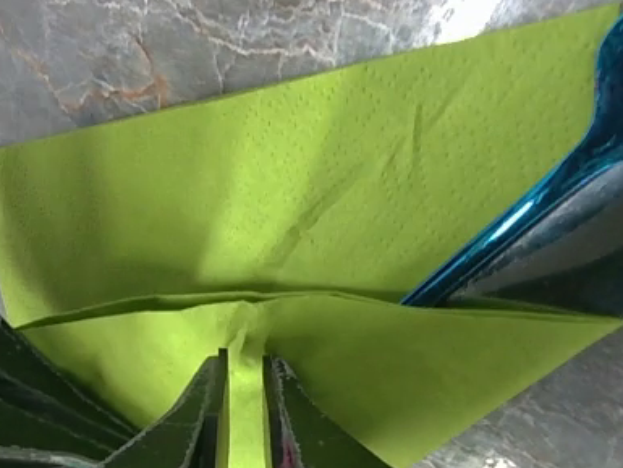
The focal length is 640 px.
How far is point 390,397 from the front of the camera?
0.134 m

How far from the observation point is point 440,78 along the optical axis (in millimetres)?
109

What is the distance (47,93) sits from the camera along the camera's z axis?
0.552ft

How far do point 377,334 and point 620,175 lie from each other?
53 millimetres

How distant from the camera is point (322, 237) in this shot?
132 mm

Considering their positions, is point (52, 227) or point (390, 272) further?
point (52, 227)

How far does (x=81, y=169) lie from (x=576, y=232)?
0.125 meters

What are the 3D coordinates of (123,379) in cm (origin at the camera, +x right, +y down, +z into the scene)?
(-5.3, 4.1, 17.1)

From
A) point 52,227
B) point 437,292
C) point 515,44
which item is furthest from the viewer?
point 52,227

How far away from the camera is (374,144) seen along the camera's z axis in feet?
0.393

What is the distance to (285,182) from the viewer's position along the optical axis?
0.437 ft

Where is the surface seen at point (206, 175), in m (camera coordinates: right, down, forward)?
(-0.024, -0.013, 0.145)

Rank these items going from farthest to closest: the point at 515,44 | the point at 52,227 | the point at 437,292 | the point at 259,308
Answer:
1. the point at 52,227
2. the point at 259,308
3. the point at 437,292
4. the point at 515,44

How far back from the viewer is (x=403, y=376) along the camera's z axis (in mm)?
130

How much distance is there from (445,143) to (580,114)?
21 millimetres

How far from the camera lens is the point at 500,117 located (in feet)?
0.349

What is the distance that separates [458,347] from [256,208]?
5.2 cm

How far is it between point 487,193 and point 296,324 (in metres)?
0.051

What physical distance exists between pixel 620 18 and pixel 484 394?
0.068 metres

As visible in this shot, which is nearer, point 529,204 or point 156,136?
point 529,204

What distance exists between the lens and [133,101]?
0.151m

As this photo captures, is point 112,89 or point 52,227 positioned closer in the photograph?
point 112,89

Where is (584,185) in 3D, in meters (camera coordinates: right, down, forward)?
(0.042, -0.007, 0.103)
